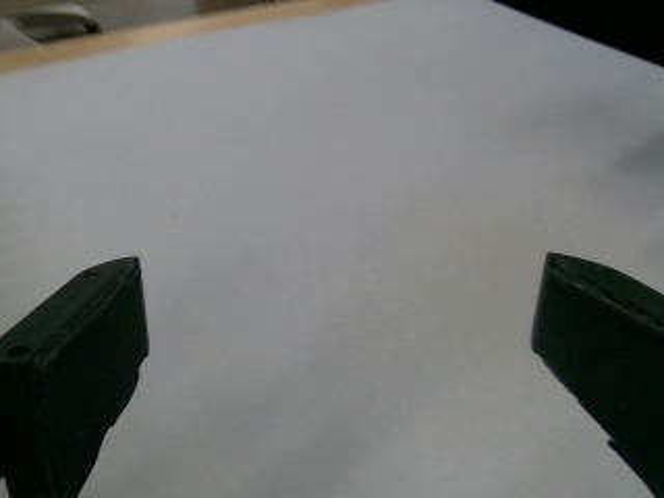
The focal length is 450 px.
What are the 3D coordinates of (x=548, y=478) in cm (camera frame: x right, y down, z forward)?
(8.0, 8.6, 17.5)

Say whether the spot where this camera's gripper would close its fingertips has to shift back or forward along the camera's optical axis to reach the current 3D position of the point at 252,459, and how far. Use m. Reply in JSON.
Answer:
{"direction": "forward", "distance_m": 0.050}

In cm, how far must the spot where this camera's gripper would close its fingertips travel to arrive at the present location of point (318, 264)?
12.1

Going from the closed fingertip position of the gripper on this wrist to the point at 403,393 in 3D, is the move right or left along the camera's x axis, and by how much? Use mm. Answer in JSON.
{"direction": "right", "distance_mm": 30}

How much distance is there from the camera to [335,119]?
33.8cm

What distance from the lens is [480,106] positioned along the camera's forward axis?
0.375 m

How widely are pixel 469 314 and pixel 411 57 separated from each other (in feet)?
0.973

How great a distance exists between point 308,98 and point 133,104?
133mm

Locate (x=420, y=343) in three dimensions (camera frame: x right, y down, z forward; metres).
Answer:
(0.039, 0.043, 0.209)

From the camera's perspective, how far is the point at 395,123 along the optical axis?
13.46 inches

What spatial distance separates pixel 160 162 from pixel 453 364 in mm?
207

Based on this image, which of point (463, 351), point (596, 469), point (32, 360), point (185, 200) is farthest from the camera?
point (185, 200)

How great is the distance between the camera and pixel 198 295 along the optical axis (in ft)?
0.693

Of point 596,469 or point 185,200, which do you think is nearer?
point 596,469

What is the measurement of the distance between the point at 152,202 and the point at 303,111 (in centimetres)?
14.4

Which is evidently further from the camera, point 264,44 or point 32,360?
point 264,44

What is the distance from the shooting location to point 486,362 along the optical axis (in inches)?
8.15

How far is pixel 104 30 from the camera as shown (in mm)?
1775

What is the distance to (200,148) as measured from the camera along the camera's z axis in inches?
11.53

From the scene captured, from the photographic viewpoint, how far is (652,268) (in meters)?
0.263

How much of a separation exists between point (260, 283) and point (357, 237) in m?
0.063

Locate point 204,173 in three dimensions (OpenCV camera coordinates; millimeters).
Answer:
(-80, -47, 276)

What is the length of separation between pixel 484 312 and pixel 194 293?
0.141 metres

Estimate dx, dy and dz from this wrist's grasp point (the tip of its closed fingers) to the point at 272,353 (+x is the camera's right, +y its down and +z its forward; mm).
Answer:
(-25, 38, 81)

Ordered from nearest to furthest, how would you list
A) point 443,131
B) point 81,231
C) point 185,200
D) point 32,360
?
point 32,360, point 81,231, point 185,200, point 443,131

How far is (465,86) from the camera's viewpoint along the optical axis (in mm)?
398

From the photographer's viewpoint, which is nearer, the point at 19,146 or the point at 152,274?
the point at 152,274
